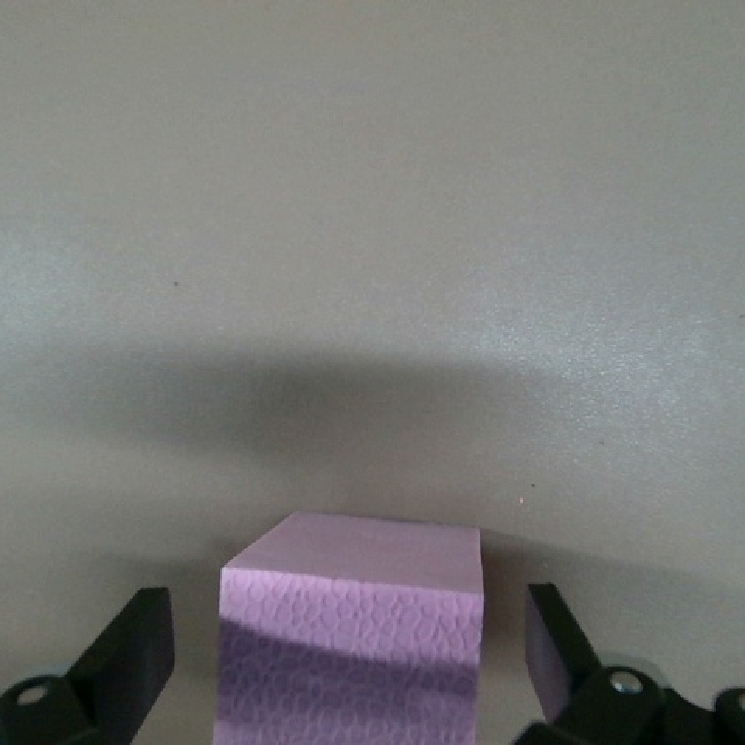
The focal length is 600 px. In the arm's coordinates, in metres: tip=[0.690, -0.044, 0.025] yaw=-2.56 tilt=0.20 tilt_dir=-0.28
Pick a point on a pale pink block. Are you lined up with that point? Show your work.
Pale pink block: pixel (351, 627)
Going straight down, the gripper lands at: (350, 593)
Error right in the image ≈ 0.005 m
Error up in the image ≈ 0.003 m
Image right, in the arm's axes = (cos(yaw), sin(yaw)) = (cos(-2.56), sin(-2.56)) = (-0.836, -0.549)
Image up, in the arm's axes = (-sin(yaw), cos(yaw)) = (0.549, -0.836)
Move = error right × image right + error up × image up = 0.005 × (-0.836, -0.549) + 0.003 × (0.549, -0.836) = (-0.003, -0.005) m
Target = tip + move = (0.690, -0.044) + (-0.003, -0.005) = (0.687, -0.049) m
Length of the move = √((-0.003)² + (-0.005)²) = 0.006 m
Lined up (within 0.02 m)? 0.006 < 0.02, so yes
